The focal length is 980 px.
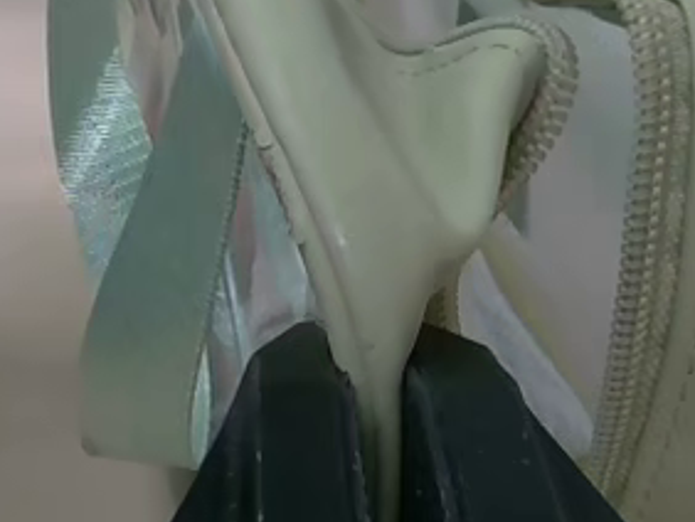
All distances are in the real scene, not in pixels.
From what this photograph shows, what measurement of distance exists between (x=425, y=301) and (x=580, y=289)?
27 mm

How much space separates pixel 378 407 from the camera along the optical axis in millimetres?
79

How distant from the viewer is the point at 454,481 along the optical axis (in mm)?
69

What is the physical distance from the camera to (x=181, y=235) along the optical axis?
155 mm

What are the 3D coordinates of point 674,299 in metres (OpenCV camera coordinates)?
(0.034, 0.004, 0.104)

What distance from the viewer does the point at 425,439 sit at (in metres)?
0.07

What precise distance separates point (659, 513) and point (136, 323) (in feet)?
0.31

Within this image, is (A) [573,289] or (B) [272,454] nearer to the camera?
(B) [272,454]

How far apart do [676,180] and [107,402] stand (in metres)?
0.12

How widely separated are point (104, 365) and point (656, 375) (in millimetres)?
109

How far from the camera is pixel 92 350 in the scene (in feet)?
0.60

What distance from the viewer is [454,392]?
3.03 inches

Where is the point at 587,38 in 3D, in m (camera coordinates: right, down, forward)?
(0.024, -0.022, 0.100)

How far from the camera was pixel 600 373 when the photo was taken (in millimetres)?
107

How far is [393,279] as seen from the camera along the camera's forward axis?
83 millimetres

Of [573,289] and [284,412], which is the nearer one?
[284,412]

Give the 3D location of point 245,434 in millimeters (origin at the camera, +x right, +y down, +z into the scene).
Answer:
(-8, 13, 71)

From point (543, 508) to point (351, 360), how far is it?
0.063 feet

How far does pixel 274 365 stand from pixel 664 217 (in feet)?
0.15

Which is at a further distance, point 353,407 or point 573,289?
point 573,289

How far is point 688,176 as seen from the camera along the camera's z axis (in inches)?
3.91
